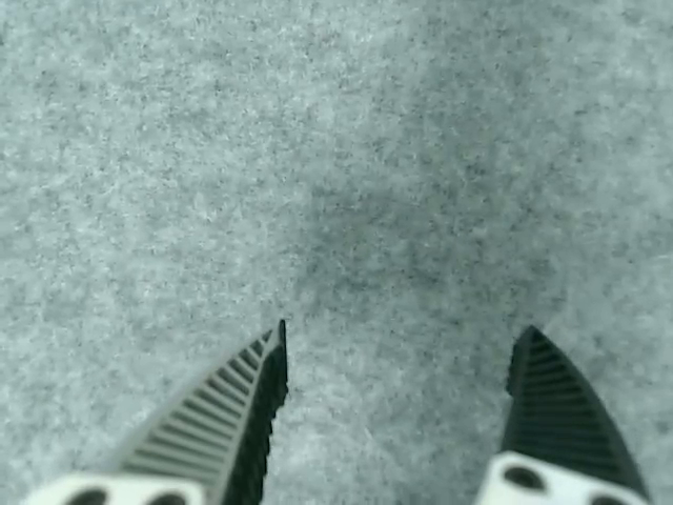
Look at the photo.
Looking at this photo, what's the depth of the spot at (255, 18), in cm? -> roughly 15.1 centimeters
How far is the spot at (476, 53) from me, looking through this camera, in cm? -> roughly 15.3 centimeters
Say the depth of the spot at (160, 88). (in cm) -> roughly 15.1 centimeters
